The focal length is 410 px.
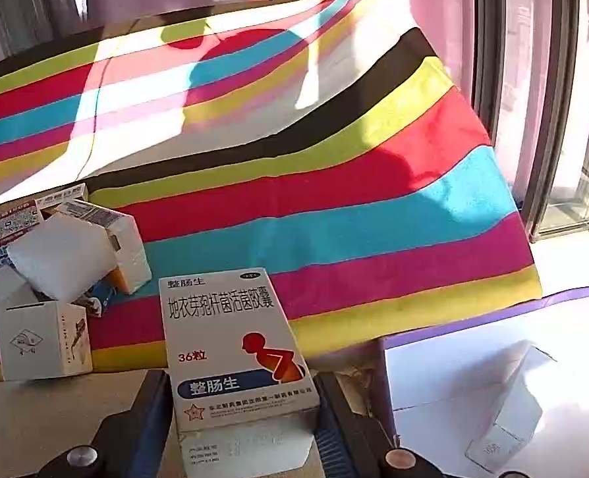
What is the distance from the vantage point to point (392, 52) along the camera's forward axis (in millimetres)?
381

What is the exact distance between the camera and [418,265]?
26.2cm

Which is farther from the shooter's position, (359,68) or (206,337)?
(359,68)

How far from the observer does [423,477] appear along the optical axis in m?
0.07

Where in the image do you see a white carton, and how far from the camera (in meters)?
[508, 423], 0.245 meters

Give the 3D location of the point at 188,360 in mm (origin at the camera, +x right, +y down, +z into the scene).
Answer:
(-30, 35, 109)

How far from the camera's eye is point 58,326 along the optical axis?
0.17 m

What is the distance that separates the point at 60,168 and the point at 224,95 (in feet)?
0.77

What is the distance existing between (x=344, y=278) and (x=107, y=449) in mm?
199

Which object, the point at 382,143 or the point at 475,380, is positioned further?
the point at 382,143

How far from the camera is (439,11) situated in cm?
87.9

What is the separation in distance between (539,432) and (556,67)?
0.96 metres

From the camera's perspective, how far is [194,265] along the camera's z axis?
27.6 centimetres

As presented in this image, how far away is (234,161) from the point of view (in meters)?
0.40

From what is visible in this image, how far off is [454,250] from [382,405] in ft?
0.39

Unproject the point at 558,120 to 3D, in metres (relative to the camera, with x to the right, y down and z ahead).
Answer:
(0.742, -0.338, 0.925)

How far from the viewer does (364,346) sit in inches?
9.83

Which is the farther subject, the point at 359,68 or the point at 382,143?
the point at 359,68
